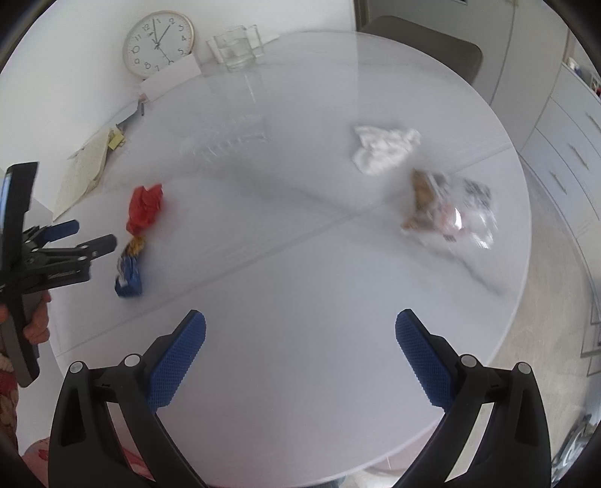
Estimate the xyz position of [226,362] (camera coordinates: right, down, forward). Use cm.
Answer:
(-7.4, 11.5, 20.3)

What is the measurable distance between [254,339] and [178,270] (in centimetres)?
12.9

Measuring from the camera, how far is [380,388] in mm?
172

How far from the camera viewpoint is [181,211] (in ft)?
0.952

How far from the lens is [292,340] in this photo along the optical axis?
0.204m

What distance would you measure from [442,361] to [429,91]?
47.7cm

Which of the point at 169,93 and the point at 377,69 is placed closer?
the point at 377,69

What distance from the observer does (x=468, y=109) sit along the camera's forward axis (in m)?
0.294

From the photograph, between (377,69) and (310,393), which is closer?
(310,393)

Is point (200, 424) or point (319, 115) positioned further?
point (319, 115)

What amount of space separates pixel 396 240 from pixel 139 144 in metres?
0.568

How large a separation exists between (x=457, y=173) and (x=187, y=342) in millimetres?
334

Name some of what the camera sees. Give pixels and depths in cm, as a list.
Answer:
- crumpled white tissue (382, 148): 24.5 cm

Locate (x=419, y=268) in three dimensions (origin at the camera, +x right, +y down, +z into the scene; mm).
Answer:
(119, 21, 209)

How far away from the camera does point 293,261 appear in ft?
0.770

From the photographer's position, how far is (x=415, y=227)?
0.653 ft

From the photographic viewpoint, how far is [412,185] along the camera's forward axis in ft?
0.811

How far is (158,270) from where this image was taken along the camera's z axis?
10.21 inches
